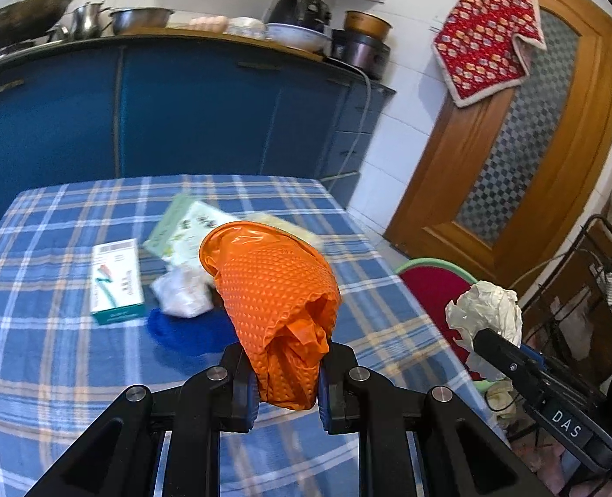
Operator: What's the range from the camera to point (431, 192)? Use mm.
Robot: 1210 millimetres
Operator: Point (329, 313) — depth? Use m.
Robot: 0.092 metres
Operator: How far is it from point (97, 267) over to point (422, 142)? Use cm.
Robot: 139.6 centimetres
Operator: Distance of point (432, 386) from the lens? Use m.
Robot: 0.220 metres
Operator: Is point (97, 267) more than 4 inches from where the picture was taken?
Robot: yes
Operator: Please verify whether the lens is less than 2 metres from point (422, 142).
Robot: yes
